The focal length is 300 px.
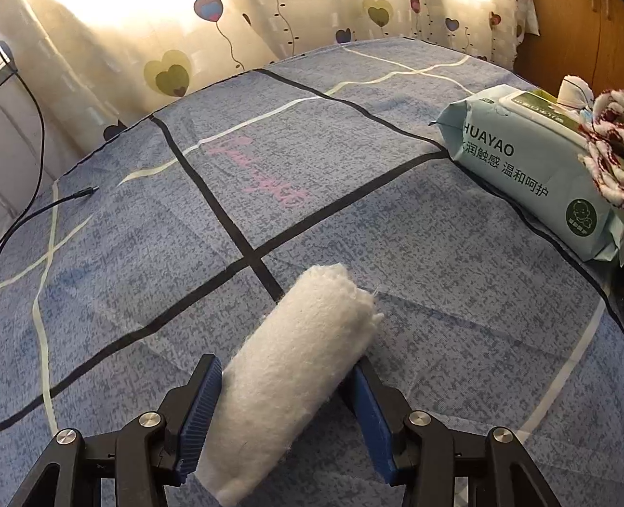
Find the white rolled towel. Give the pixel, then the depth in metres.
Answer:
(288, 387), 0.096 metres

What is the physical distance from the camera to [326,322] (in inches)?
4.26

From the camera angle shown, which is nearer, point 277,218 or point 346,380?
point 346,380

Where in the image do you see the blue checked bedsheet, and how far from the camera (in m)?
(428, 329), 0.128 m

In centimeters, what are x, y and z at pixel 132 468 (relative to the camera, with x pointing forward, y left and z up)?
(4.7, 4.2, -5.0)

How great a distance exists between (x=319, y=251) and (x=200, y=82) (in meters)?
0.351

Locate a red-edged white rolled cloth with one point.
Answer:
(620, 151)

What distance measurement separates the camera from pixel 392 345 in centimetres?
12.5

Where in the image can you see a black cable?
(84, 193)

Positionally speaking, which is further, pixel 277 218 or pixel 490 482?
pixel 277 218

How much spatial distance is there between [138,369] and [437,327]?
15.1 centimetres

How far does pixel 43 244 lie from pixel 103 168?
0.109 meters

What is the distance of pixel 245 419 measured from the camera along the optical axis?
89 mm

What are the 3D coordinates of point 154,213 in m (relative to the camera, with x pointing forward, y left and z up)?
(0.196, 0.114, 0.032)

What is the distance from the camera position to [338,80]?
0.311m

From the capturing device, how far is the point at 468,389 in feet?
0.355

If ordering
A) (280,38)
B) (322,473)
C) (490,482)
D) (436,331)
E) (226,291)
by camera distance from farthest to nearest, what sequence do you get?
(280,38) → (226,291) → (436,331) → (322,473) → (490,482)

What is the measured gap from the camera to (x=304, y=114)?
26.2 cm

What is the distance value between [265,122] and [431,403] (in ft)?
0.852

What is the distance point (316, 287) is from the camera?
11.8 cm

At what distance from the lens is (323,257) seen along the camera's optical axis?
155 millimetres
